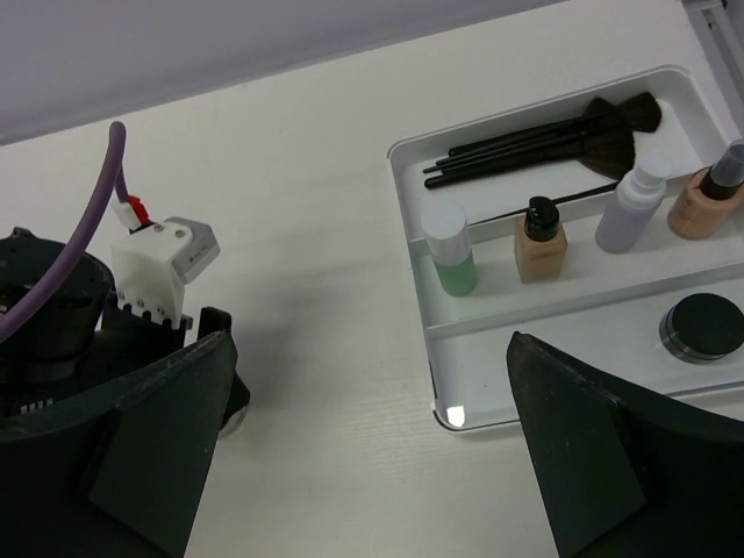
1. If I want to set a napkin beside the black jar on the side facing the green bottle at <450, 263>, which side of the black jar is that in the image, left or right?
left
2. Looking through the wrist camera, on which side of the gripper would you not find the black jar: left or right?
left
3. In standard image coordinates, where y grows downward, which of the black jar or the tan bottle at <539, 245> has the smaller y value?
the tan bottle
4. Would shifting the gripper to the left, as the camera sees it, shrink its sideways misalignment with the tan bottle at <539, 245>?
no
